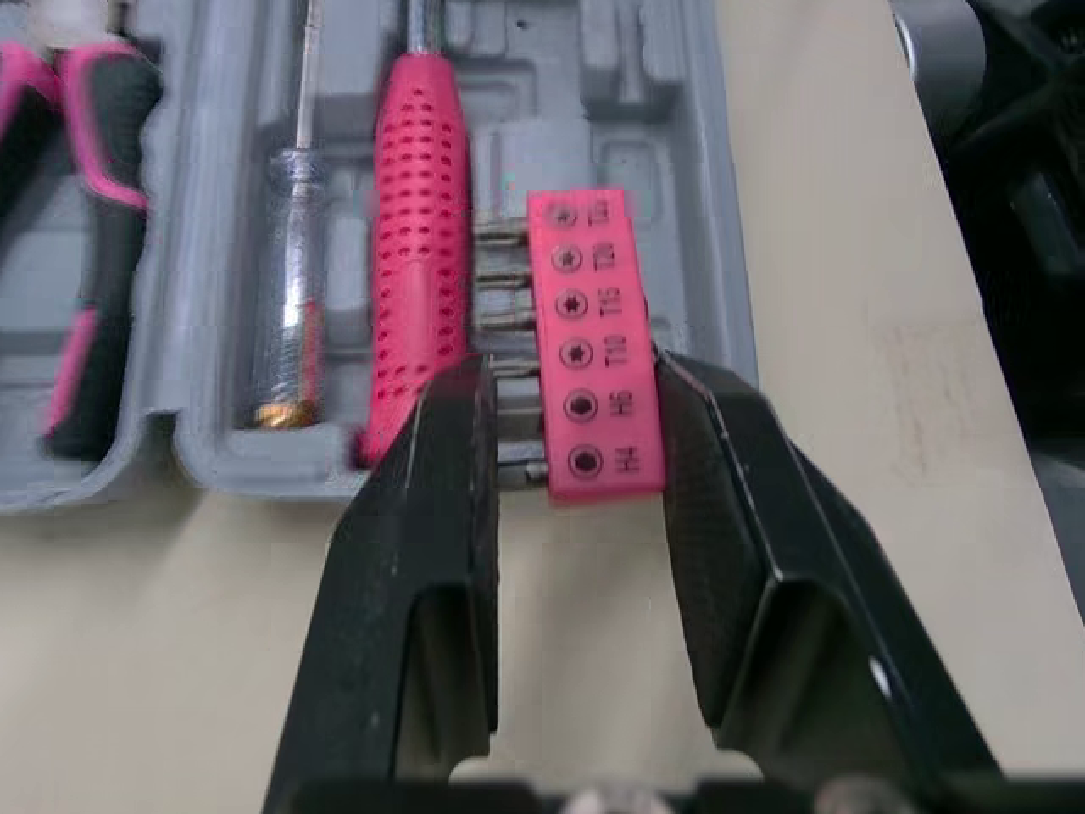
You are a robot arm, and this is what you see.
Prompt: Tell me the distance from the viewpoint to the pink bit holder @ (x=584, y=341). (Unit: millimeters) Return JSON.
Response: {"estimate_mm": 98}

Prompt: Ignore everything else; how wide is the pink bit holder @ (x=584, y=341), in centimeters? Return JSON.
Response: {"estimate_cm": 1.7}

